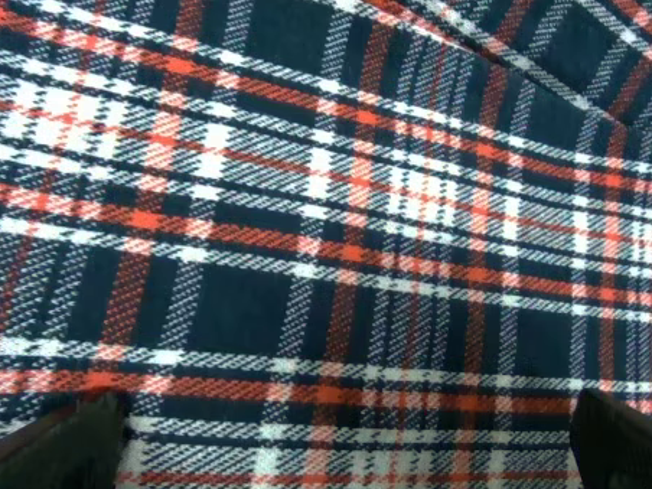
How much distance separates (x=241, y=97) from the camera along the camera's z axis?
0.039 m

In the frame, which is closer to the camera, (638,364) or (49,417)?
(49,417)

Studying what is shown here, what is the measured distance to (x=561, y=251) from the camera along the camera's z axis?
0.047 metres

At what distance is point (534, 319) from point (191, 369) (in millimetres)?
32

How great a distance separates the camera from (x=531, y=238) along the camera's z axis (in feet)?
0.153

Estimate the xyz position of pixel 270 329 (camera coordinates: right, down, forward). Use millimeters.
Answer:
(-4, 7, 37)

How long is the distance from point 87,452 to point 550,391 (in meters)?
0.039

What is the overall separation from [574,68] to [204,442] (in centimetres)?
5.0

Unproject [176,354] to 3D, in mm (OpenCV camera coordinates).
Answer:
(-11, 8, 34)

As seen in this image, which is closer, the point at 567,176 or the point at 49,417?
the point at 49,417

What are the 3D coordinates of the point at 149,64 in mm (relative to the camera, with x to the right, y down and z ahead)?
(-14, -14, 37)

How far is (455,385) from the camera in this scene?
0.041 m

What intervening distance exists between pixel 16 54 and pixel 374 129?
0.091ft

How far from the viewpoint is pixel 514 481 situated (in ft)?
0.136

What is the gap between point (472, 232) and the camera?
0.045 metres

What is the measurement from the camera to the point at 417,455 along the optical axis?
39 millimetres

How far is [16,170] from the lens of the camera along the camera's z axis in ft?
0.106

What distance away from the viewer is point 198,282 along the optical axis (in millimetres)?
35

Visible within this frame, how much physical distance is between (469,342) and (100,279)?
3.1cm
